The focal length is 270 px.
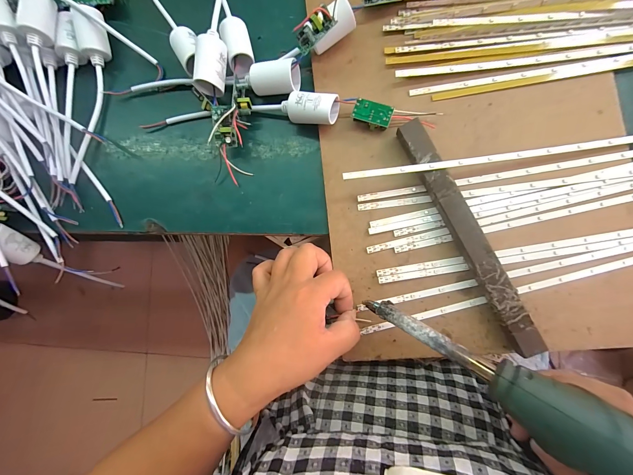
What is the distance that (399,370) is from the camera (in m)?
0.282

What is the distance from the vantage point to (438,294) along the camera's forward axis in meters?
0.244

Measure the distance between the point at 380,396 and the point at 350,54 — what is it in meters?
0.334

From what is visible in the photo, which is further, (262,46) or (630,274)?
(262,46)

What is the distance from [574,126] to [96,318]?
1663mm

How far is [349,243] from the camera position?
10.09 inches

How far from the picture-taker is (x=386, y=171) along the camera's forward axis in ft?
0.762

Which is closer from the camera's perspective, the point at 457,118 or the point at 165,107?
the point at 457,118

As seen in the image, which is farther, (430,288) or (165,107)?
(165,107)

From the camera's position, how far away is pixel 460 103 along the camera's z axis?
9.96 inches

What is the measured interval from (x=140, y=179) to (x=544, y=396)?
15.21 inches

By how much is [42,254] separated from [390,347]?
410mm

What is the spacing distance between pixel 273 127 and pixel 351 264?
0.163 m

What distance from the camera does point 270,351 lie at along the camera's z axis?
7.82 inches

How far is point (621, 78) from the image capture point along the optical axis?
0.238 meters

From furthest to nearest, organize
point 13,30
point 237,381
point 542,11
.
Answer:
point 13,30 → point 542,11 → point 237,381

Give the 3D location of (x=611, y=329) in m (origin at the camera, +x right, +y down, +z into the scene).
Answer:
(0.246, 0.077, 0.224)

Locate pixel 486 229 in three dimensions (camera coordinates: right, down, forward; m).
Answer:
(0.153, -0.007, 0.242)

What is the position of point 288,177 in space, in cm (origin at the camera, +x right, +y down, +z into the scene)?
(-2.8, -6.0, 27.0)

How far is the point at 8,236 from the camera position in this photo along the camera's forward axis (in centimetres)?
28.9

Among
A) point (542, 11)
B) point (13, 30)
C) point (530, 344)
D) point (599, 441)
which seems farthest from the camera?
point (13, 30)

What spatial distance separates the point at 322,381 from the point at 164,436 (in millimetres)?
147

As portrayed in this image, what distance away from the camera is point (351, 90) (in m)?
0.266
